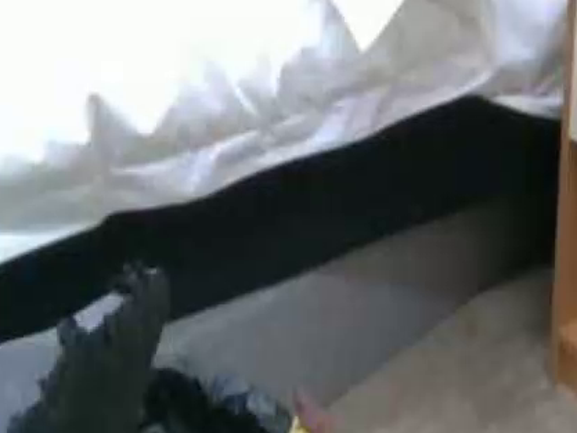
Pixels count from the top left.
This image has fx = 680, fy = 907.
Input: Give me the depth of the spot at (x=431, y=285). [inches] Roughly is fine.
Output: It's 40 in away.
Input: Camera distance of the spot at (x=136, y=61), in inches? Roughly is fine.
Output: Approximately 25 in.
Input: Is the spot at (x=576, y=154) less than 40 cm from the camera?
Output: No.
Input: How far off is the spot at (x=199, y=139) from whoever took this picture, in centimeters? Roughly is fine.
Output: I'd say 68 cm.
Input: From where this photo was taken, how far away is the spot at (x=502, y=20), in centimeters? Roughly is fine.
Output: 81 cm from the camera.
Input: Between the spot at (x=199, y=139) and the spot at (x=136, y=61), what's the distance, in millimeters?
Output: About 81 mm, straight-line.
